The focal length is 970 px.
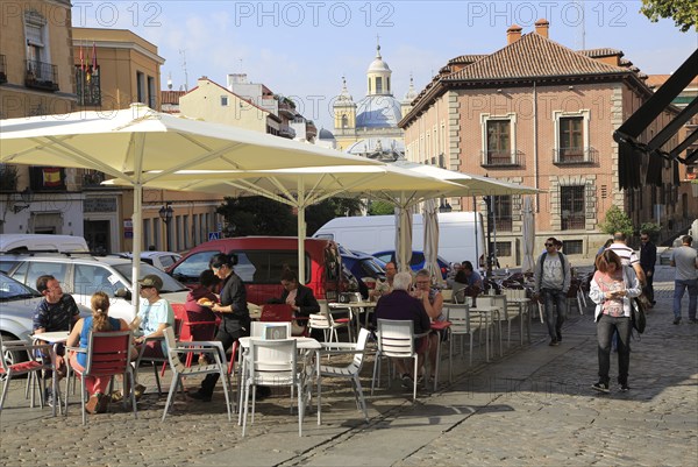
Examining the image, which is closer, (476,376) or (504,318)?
(476,376)

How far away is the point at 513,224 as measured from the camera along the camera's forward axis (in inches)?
2074

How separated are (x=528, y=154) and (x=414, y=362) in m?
44.2

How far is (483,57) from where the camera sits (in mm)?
55906

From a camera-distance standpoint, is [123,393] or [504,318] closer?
[123,393]

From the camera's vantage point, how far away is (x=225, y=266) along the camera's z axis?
1102 centimetres

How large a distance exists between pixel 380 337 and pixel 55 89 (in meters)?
28.5

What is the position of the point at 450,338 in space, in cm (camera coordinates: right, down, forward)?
(134, 138, 1280)

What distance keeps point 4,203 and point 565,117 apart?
31.7m

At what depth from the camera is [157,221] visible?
5300 centimetres

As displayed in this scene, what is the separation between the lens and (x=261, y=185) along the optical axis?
664 inches

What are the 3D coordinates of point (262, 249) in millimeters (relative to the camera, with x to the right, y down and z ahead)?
(-1545, 290, 17344)

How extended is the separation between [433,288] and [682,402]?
7228mm

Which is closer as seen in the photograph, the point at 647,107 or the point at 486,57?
the point at 647,107

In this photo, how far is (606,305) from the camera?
11414 mm

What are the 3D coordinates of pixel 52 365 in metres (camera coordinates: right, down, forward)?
(-3.07, 1.36, 10.09)

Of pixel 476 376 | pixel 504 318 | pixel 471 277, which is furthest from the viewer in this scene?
pixel 471 277

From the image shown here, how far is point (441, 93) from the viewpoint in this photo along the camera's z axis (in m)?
56.8

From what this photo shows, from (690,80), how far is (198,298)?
6655mm

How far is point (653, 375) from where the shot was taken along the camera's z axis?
12898 millimetres

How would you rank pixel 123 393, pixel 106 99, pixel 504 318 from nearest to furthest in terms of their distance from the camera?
pixel 123 393
pixel 504 318
pixel 106 99

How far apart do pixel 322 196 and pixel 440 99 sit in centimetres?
4384

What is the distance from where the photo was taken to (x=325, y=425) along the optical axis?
9.38 metres
